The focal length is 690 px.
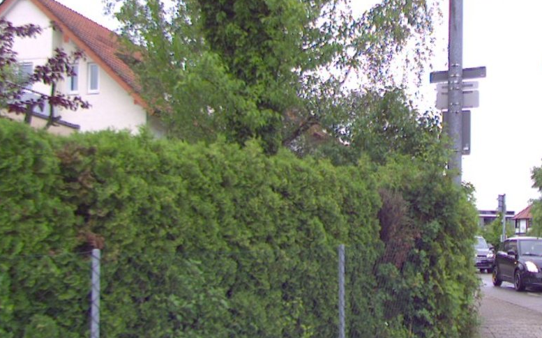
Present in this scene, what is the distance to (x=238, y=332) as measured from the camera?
16.8 feet

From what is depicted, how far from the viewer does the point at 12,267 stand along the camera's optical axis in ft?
13.1

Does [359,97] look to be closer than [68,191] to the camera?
No

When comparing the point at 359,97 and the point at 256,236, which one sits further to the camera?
the point at 359,97

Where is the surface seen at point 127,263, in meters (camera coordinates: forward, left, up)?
(4.39, 0.87, -0.57)

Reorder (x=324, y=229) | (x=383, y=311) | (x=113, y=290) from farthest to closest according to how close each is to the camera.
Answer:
1. (x=383, y=311)
2. (x=324, y=229)
3. (x=113, y=290)

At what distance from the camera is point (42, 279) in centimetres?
406

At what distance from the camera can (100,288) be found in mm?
4322

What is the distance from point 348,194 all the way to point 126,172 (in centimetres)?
242

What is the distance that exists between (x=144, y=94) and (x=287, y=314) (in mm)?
4089

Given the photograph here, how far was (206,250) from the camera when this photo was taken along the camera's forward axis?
195 inches

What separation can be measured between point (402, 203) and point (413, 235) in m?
0.33

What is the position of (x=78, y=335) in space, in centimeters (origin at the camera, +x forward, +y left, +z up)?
(419, 112, -95)

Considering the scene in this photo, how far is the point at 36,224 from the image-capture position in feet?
13.4

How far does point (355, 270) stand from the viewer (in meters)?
6.25

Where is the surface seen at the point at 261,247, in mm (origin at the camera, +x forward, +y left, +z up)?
(5309, 67, -576)

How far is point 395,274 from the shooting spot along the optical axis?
6755 millimetres

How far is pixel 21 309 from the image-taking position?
4002 millimetres

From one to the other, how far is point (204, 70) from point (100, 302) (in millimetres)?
2881

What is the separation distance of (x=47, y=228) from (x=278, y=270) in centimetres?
192

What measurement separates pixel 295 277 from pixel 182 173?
131cm

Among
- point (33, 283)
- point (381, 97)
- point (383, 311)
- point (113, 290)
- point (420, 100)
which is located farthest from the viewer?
point (420, 100)

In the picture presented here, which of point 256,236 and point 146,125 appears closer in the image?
point 146,125
